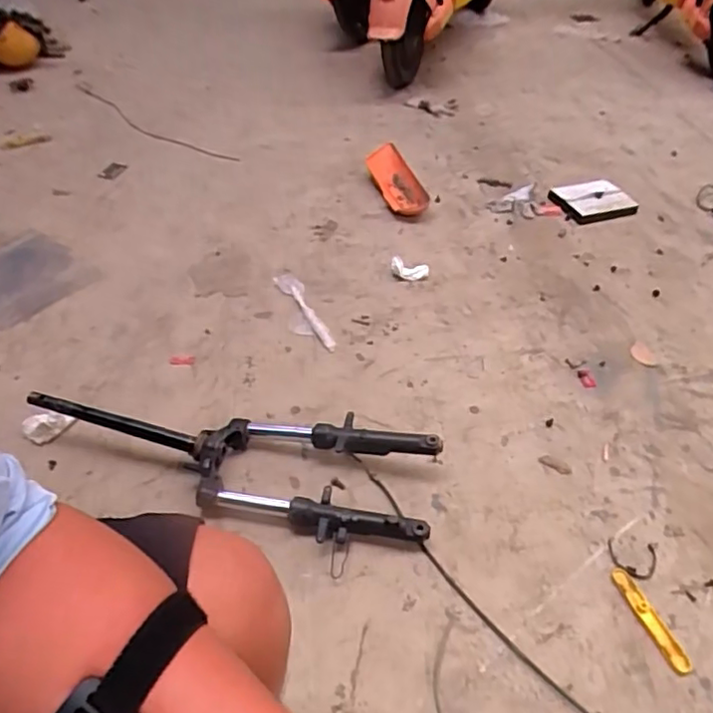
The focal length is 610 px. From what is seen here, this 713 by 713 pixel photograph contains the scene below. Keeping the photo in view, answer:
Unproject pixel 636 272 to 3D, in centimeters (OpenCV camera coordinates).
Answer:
(68.4, -20.5, 148.1)

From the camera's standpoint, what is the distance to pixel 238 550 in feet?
1.244

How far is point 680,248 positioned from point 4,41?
235.5 centimetres

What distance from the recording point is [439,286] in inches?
55.83

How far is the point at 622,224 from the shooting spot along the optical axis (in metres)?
1.608

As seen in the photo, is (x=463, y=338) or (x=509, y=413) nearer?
(x=509, y=413)

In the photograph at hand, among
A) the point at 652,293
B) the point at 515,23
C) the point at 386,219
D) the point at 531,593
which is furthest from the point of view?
the point at 515,23

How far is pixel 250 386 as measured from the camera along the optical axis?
1175 mm

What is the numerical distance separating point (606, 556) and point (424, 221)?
3.119 feet

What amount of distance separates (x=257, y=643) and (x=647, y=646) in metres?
0.717

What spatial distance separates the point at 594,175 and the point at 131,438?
4.702 feet

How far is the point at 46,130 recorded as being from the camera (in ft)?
6.155

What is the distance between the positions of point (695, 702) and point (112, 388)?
1070 mm

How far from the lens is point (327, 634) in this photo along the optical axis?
86.1cm

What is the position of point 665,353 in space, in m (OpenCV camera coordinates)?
(0.652, -0.007, 1.280)

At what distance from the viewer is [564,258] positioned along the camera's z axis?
1479 mm

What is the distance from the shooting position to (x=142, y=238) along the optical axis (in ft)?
5.015

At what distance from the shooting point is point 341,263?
56.18 inches

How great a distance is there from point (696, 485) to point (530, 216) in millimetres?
840

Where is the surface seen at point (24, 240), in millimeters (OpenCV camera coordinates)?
(-810, -283, 1482)

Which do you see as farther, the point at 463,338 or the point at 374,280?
the point at 374,280

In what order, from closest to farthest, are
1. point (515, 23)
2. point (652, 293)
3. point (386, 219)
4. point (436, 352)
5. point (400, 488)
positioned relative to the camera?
1. point (400, 488)
2. point (436, 352)
3. point (652, 293)
4. point (386, 219)
5. point (515, 23)

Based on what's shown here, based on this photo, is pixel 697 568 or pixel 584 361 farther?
pixel 584 361
